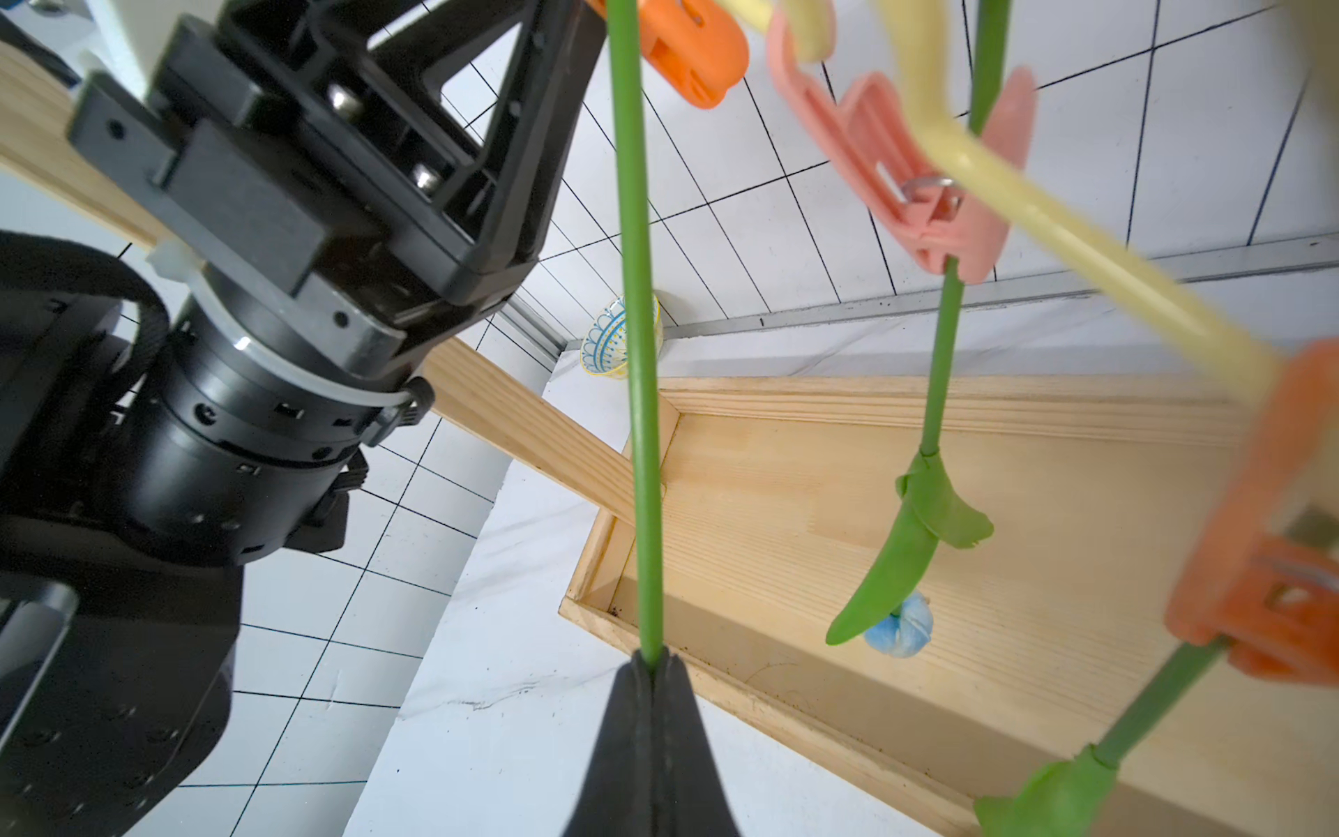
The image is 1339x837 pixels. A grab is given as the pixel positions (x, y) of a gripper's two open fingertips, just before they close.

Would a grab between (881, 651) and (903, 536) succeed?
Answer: No

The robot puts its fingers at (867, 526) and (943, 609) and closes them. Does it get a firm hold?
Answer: Yes

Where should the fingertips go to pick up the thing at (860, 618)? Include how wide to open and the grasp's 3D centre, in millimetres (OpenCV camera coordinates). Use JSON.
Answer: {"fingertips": [[872, 539], [940, 592]], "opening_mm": 41, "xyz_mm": [138, 74, 253]}

